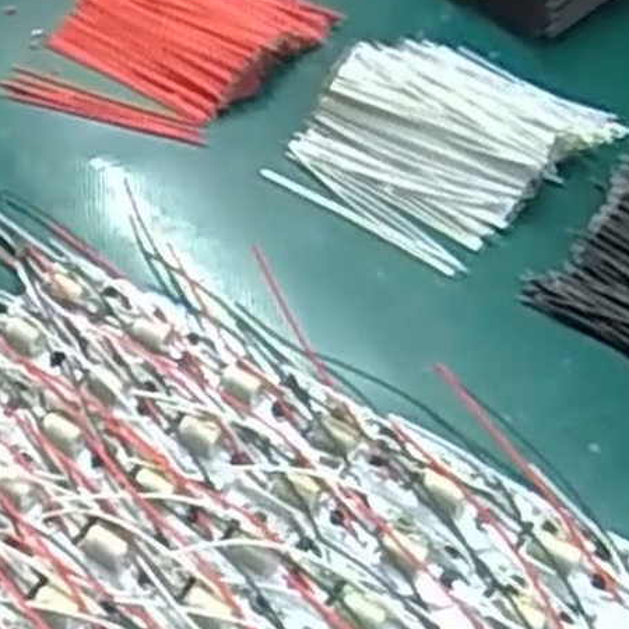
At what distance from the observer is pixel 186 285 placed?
14.80 inches

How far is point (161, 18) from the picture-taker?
0.447 meters

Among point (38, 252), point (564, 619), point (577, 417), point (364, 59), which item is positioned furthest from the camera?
point (364, 59)

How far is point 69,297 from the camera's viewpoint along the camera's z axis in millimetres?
372

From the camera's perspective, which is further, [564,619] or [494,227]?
[494,227]

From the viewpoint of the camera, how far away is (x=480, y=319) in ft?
1.218

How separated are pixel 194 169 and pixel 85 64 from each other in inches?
2.91

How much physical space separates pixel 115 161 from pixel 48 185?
0.027 meters

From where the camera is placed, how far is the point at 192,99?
430mm

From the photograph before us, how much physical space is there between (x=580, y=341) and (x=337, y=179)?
4.19 inches

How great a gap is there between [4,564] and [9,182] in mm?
160

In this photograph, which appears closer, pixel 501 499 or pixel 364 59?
pixel 501 499

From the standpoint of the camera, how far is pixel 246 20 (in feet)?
1.463

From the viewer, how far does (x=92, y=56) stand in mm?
448

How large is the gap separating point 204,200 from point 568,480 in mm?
161

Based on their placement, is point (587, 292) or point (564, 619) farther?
point (587, 292)

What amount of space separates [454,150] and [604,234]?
5.9cm

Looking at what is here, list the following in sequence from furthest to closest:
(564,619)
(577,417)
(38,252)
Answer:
(38,252)
(577,417)
(564,619)

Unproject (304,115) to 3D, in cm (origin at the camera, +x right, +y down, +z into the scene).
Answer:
(-0.4, -7.5, 43.0)

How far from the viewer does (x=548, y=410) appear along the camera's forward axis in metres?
0.349

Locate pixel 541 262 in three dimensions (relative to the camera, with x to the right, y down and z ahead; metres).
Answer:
(0.075, -0.017, 0.383)

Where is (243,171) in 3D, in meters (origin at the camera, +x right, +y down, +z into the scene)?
(-0.026, -0.052, 0.411)

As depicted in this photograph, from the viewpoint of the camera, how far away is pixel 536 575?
12.18 inches
